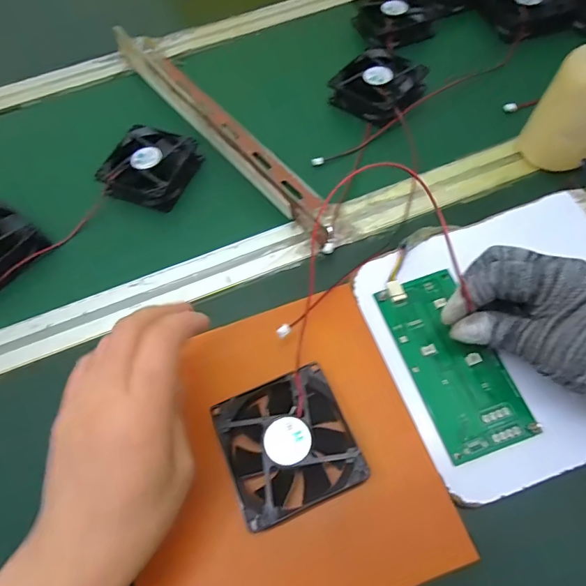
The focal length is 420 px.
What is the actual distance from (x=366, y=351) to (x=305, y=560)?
143 millimetres

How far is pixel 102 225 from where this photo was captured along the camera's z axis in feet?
1.424

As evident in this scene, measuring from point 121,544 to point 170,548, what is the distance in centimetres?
7.6

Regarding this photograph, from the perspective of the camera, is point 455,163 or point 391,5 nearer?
point 455,163

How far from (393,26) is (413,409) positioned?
449 millimetres

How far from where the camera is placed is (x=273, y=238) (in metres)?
0.393

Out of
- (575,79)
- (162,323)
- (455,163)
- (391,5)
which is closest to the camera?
(162,323)

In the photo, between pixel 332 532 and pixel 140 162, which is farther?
pixel 140 162

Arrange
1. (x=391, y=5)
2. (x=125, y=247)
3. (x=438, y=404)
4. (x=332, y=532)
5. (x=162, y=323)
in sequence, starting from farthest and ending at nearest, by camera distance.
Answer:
(x=391, y=5), (x=125, y=247), (x=438, y=404), (x=332, y=532), (x=162, y=323)

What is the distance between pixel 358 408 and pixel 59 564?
192mm

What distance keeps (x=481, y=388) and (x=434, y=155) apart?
423 millimetres

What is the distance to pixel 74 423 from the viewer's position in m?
0.202

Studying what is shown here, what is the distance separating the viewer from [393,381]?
30.5cm

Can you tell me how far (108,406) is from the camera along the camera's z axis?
19.7cm

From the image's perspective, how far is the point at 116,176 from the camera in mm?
417

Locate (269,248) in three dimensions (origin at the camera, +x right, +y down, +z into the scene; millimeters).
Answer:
(-22, -42, 389)

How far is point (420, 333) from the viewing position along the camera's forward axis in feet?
1.047

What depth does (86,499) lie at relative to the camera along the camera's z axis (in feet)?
0.625

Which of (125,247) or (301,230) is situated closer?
(301,230)

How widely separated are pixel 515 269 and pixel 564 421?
0.114 m

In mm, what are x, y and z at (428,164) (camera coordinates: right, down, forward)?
(201, -190, 622)

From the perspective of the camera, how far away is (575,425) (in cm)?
28.4

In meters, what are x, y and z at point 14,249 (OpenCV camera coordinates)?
(-0.258, -0.041, 0.391)
